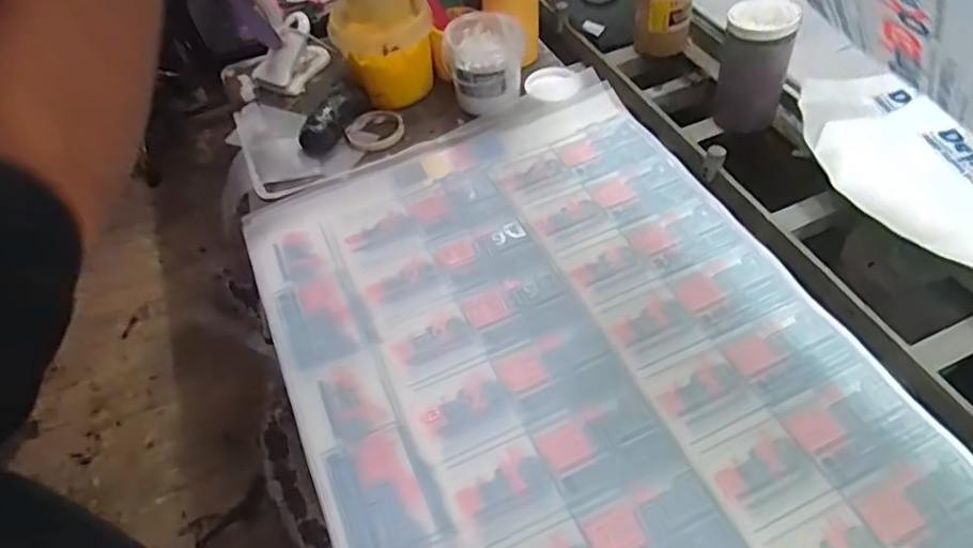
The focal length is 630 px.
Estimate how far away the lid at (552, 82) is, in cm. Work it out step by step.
Endpoints: (524, 84), (580, 84)
Real size ~ 9.5 cm
Size in the image = 580 - 524 = 56 px
Depth = focal length * real size / size in the image = 630 * 9.5 / 56 = 106.9 cm
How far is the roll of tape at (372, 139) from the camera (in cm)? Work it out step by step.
Endpoints: (344, 131), (405, 131)
Real size ~ 9.7 cm
Size in the image = 405 - 344 = 61 px
Depth = focal length * real size / size in the image = 630 * 9.7 / 61 = 100.2 cm
